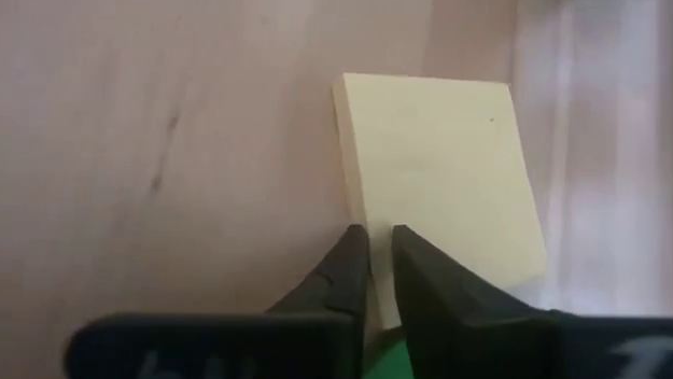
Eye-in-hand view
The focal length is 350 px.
- So is the surface at x=389, y=87 further from the camera than 9 centimetres, would you say?
- Yes.
- From where this photo was taken, how far away is the surface at x=364, y=93? Tell me briefly.
- The depth is 11.4 centimetres.
- How far is the surface at x=445, y=202 from me, looking through this camera? Tell me briefly.
- Its depth is about 12.1 centimetres.
- So how far away from us is the surface at x=445, y=88 in this picture? Tell me briefly.
- It's about 12.8 centimetres away.
- Say the depth of the surface at x=340, y=183. Tell me briefly.
- 11.5 centimetres from the camera.
- Depth of the surface at x=340, y=211 from the viewer? Tell me briefly.
- Close to 11.4 centimetres.
- What's the depth of the surface at x=464, y=150 in this frame? Tell me briefly.
- 12.8 centimetres from the camera.
